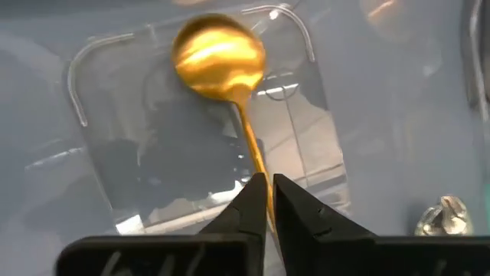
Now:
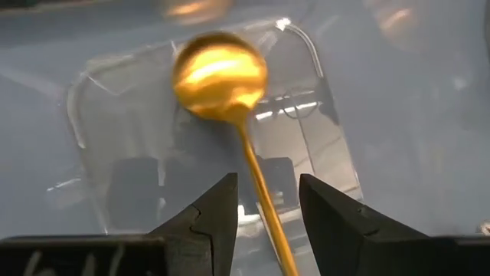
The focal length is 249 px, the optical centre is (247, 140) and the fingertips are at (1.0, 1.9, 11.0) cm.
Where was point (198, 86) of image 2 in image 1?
[198, 66]
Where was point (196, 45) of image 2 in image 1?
[194, 27]
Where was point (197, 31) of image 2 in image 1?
[195, 13]
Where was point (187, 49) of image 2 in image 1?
[186, 30]
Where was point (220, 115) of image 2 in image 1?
[221, 95]
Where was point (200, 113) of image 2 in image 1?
[201, 93]
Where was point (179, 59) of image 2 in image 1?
[178, 39]
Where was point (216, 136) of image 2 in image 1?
[209, 114]
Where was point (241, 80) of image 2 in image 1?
[239, 63]
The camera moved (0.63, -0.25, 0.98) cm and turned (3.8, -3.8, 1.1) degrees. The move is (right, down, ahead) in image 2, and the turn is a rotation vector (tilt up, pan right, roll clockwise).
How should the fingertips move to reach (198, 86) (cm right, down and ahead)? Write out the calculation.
In image 1: (198, 66)
Lens distortion: small
With the camera's turn undone = (198, 66) rotated by (-3.8, 3.8, -1.1) degrees = (214, 85)
Disparity in x = 214 − 198 = 16 px
Pixels from centre = 214 − 247 = -33 px
Depth = (focal length × move right − pixels from centre × move ahead) ÷ disparity = (249 × 0.63 − (-33) × 0.98) ÷ 16 = (156.87 − (-32.34)) ÷ 16 = 189.21 ÷ 16 = 11.8 cm
Right of the camera = (x − centre x) × depth ÷ focal length = (198 − 247) × 11.8 ÷ 249 = -2.3 cm
Down from the camera = (y − centre y) × depth ÷ focal length = (86 − 140) × 11.8 ÷ 249 = -2.6 cm
Offset = (right, down, depth) − fingertips = (-2.3, -2.6, 11.8) − (1.0, 1.9, 11.0) = (-3.3, -4.5, 0.8) cm
Between the fingers? no
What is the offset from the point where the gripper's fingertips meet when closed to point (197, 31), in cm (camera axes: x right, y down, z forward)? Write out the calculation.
In image 1: (195, 13)
Lens distortion: small
With the camera's turn undone = (195, 13) rotated by (-3.8, 3.8, -1.1) degrees = (211, 35)
Disparity in x = 211 − 197 = 14 px
Pixels from centre = 211 − 247 = -36 px
Depth = (focal length × move right − pixels from centre × move ahead) ÷ disparity = (249 × 0.63 − (-36) × 0.98) ÷ 14 = (156.87 − (-35.28)) ÷ 14 = 192.15 ÷ 14 = 13.7 cm
Right of the camera = (x − centre x) × depth ÷ focal length = (197 − 247) × 13.7 ÷ 249 = -2.8 cm
Down from the camera = (y − centre y) × depth ÷ focal length = (31 − 140) × 13.7 ÷ 249 = -6.0 cm
Offset = (right, down, depth) − fingertips = (-2.8, -6.0, 13.7) − (1.0, 1.9, 11.0) = (-3.8, -7.9, 2.7) cm
Between the fingers? no
